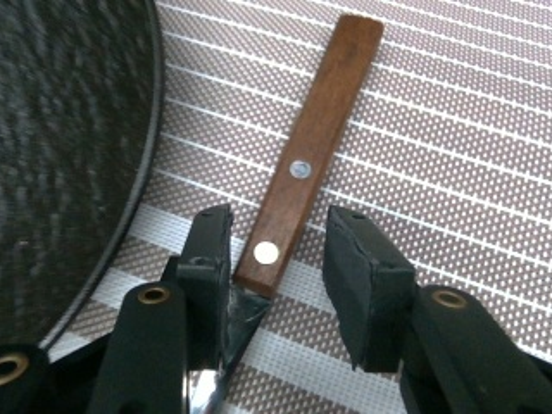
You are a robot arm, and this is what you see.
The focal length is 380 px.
As far as I can tell, the wooden-handled utensil at (307, 156) is 11.8cm from the camera.
From the lens, the spot at (288, 118) is about 13.2cm away.
Checking the spot at (476, 314) against the spot at (118, 38), the one with less depth is the spot at (476, 314).
Looking through the camera, the spot at (221, 45) is about 13.9cm away.
